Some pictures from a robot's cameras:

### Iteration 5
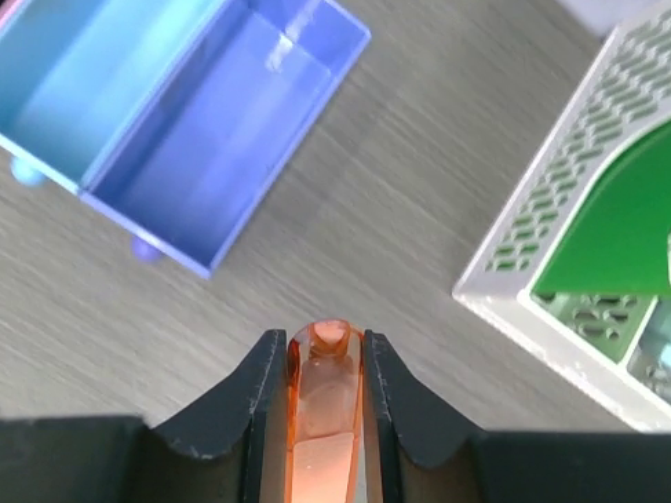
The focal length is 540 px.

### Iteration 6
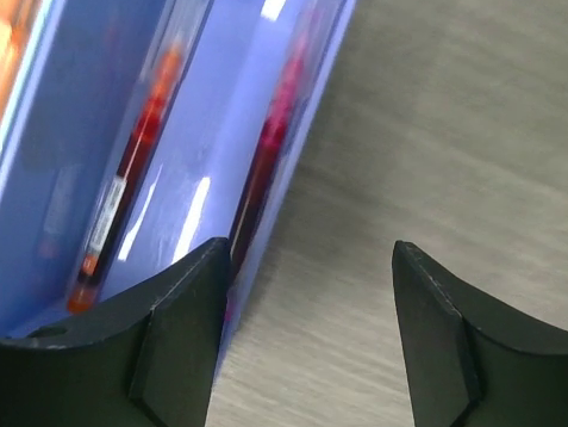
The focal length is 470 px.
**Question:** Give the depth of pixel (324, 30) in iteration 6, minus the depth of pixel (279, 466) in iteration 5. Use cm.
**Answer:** 7.4

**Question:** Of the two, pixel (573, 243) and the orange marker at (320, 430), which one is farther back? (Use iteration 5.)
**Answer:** pixel (573, 243)

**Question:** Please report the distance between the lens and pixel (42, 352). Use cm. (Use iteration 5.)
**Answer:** 32.8

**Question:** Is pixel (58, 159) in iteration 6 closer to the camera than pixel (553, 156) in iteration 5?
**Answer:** Yes

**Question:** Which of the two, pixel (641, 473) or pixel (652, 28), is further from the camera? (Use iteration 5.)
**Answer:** pixel (652, 28)

